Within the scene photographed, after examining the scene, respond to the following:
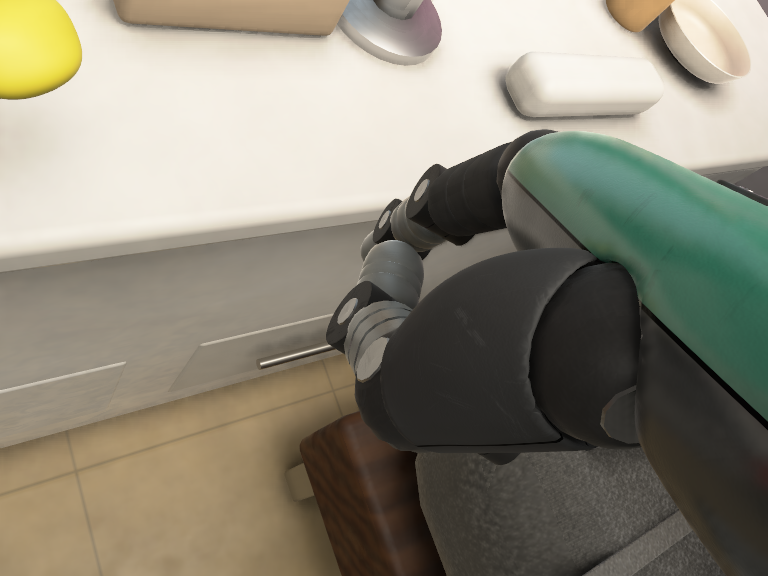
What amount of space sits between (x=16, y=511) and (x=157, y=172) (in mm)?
815

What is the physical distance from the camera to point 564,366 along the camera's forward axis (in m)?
0.093

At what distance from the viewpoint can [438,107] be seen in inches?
22.50

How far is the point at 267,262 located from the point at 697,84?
0.655 m

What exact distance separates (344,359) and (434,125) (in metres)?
0.845

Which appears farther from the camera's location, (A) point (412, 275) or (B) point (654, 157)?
(A) point (412, 275)

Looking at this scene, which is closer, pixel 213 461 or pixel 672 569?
pixel 672 569

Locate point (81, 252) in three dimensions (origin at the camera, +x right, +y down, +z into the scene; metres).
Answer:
(-0.189, -0.022, 0.381)

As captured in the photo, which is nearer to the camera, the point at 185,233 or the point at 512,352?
the point at 512,352

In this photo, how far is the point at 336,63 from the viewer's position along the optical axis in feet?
1.742

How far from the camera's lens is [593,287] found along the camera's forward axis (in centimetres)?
9.6

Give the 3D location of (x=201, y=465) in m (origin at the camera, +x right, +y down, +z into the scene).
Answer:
(-0.333, 0.324, 1.111)

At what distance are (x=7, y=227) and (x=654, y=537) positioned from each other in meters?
0.755

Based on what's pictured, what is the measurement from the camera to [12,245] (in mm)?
351

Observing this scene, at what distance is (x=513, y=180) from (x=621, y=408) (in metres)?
0.068

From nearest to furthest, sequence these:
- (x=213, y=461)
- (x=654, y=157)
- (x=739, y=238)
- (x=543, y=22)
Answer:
(x=739, y=238)
(x=654, y=157)
(x=543, y=22)
(x=213, y=461)

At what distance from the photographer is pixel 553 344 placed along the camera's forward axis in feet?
0.312

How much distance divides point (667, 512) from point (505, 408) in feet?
2.628

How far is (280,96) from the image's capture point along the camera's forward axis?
19.13 inches

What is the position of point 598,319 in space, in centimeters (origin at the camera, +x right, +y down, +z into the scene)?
(3.2, 0.5, 9.1)

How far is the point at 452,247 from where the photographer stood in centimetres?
84.6

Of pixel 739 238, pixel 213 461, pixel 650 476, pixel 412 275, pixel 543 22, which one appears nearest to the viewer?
pixel 739 238

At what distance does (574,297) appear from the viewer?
3.78 inches
